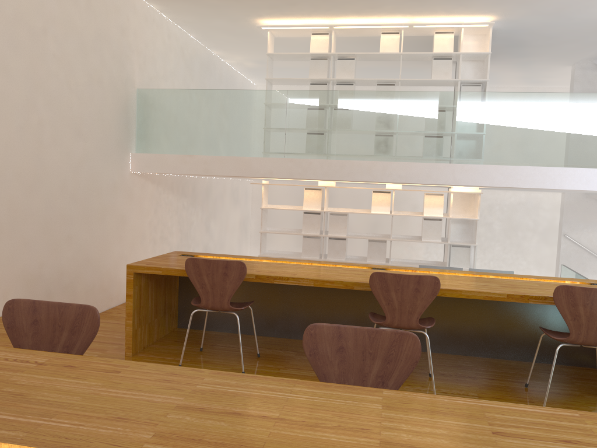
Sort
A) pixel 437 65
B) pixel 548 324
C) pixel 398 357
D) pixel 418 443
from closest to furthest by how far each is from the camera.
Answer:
pixel 418 443, pixel 398 357, pixel 548 324, pixel 437 65

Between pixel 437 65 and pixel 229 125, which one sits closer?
pixel 229 125

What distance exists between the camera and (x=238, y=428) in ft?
3.82

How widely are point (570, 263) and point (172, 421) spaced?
28.5ft

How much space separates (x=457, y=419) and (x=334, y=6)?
5753 millimetres

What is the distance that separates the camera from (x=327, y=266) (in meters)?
3.62

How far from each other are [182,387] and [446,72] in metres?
6.14

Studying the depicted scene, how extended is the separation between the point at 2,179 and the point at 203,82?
4.60 meters

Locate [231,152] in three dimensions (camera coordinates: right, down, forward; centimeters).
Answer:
(-78, -83, 598)

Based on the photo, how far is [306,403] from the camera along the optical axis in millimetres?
1312

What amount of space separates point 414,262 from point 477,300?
3.44 m

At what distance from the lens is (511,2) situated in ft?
18.9

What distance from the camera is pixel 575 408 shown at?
2.85m

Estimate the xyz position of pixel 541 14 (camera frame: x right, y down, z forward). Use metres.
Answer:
(2.87, -2.48, 6.11)

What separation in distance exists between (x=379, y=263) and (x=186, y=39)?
4221mm

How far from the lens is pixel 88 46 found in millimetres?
5157

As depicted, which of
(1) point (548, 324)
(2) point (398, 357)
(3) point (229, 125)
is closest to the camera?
(2) point (398, 357)

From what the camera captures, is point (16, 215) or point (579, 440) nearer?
point (579, 440)

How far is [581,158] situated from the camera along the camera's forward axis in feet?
17.4

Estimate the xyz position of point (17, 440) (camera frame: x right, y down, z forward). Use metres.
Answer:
(-0.58, 0.45, 1.07)

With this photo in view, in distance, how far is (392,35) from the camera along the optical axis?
6703 millimetres

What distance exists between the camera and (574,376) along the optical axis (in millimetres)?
3355

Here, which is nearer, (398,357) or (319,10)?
(398,357)
